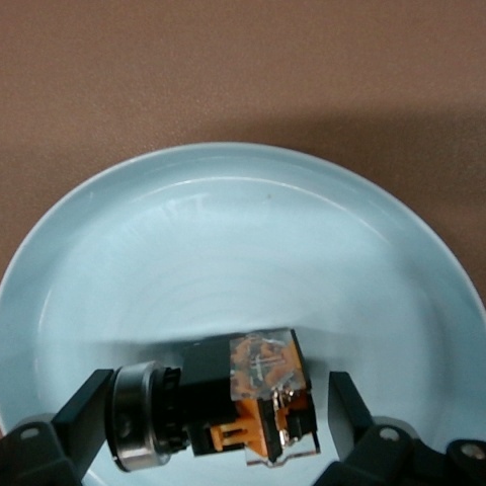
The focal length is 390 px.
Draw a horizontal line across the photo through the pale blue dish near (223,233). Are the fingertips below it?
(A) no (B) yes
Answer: (B)
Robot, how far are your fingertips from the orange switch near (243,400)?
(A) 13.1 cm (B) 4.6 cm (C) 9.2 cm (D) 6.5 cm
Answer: (B)
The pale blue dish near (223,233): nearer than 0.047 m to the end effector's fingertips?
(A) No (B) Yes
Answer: (A)
